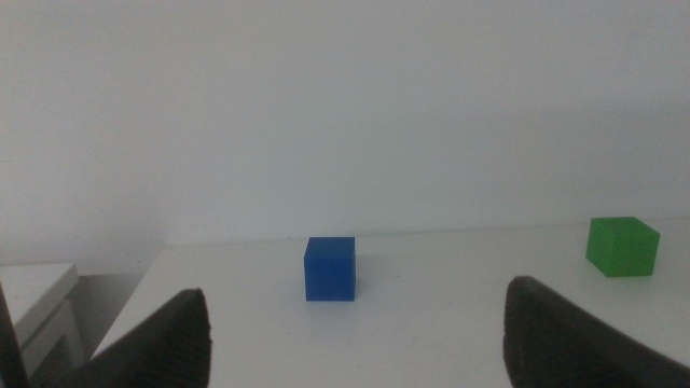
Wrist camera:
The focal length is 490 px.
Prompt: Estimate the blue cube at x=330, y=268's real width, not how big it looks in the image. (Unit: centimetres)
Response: 5.2 centimetres

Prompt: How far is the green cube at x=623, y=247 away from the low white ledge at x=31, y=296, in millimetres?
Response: 650 millimetres

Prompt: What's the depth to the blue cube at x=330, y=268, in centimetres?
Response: 50.2 centimetres

